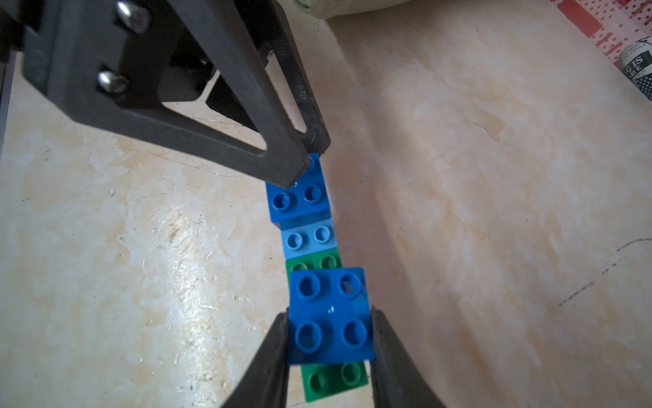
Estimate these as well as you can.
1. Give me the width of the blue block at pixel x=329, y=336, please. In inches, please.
1.2 inches.
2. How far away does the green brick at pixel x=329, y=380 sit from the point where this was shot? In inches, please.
3.7 inches.
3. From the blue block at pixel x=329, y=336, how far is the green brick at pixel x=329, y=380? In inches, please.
0.9 inches.
